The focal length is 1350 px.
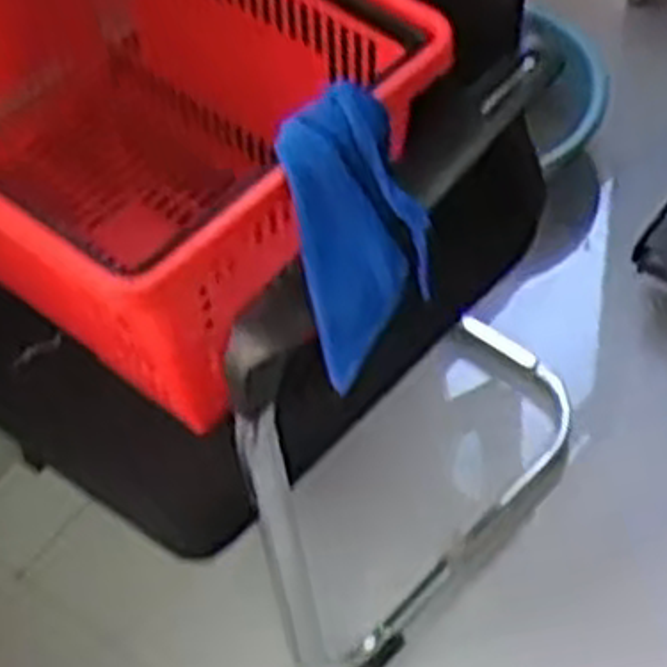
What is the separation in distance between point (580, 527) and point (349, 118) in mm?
735

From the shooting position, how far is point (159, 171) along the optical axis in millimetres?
1209

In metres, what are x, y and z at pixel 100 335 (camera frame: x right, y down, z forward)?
(-0.182, 0.003, 1.074)

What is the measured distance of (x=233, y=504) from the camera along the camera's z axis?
3.418 ft

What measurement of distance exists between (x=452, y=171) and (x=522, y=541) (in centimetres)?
60.6

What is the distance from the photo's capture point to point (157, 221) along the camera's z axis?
3.962 feet

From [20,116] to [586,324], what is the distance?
896 millimetres

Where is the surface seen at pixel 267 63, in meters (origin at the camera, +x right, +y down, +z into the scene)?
(-0.052, -0.217, 1.119)

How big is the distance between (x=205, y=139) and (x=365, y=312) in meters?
0.361

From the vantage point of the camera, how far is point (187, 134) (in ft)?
3.964

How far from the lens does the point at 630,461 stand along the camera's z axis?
1516mm

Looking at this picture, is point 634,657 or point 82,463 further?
point 634,657

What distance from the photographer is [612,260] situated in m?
1.785

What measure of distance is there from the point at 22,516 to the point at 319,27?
0.696 m

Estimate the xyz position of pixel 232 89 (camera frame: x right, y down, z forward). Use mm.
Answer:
(-84, -203, 1160)

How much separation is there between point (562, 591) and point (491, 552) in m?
0.089

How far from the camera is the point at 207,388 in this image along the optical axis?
3.487 ft

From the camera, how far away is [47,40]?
1.183m

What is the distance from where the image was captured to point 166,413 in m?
1.075
